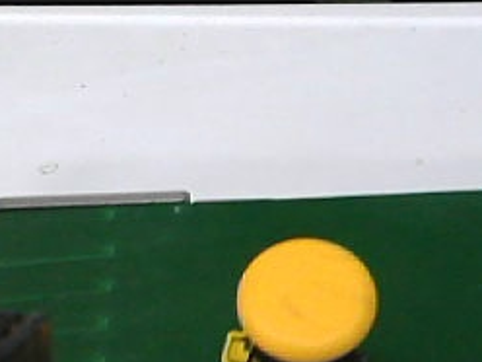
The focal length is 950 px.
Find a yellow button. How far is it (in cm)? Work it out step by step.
Location: (308, 296)
Endpoints: (238, 301), (376, 301)
Apparent span = 376 - 238 = 138 px
Actual span ≈ 3.8 cm
Distance = focal length · actual span / apparent span = 950 · 3.8 / 138 = 26.2 cm
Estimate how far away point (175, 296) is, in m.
0.340
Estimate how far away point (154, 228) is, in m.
0.357
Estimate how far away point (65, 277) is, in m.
0.344
